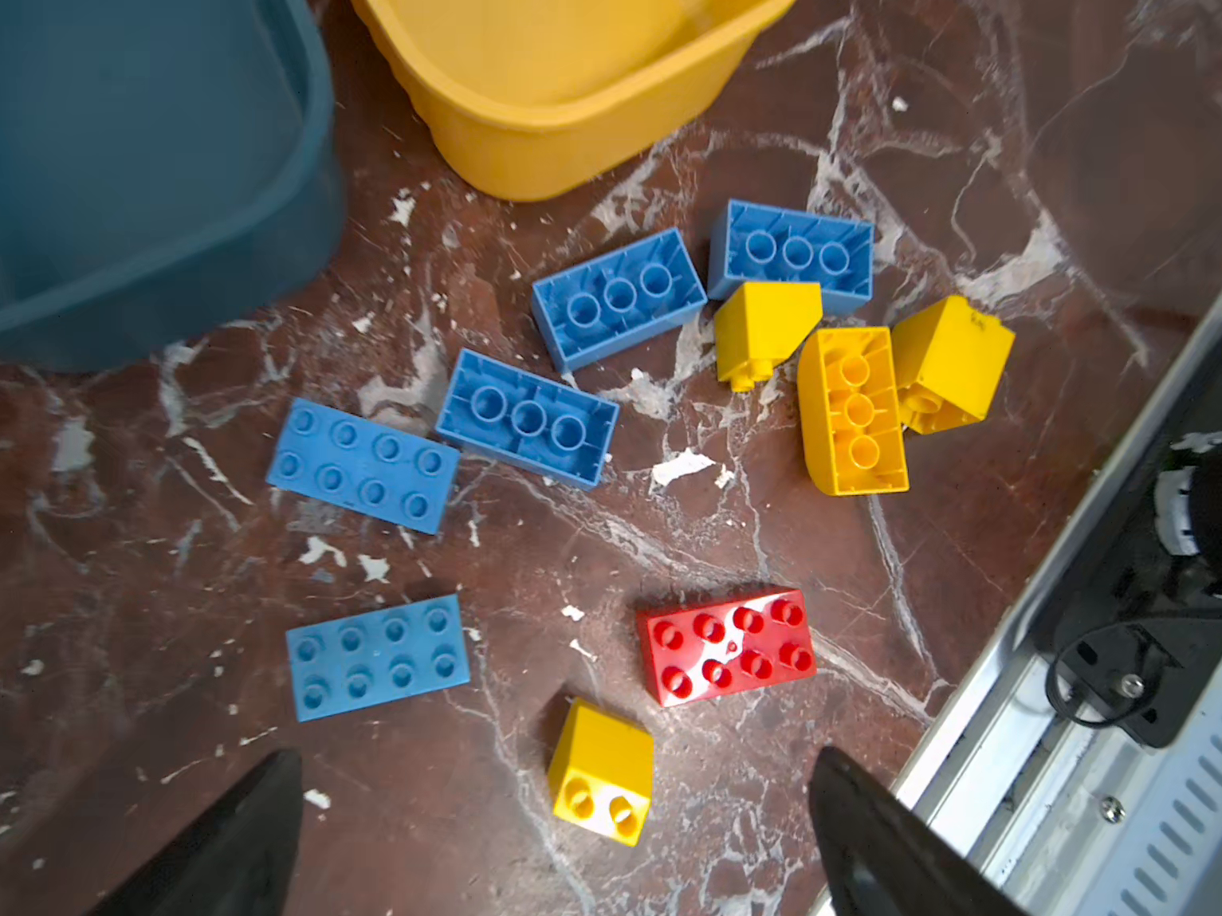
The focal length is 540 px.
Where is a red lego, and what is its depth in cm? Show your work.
Position in the image: (736, 646)
Edges: (646, 661), (808, 629)
Size in the image = √((808 - 646)² + (661 - 629)²) = 165 px
True size ≈ 6.6 cm
Depth = focal length · true size / size in the image = 540 · 6.6 / 165 = 21.6 cm
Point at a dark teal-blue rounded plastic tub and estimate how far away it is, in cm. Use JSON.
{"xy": [66, 171], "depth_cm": 21.2}
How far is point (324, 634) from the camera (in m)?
0.202
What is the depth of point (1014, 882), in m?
0.226
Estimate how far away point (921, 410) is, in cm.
23.2
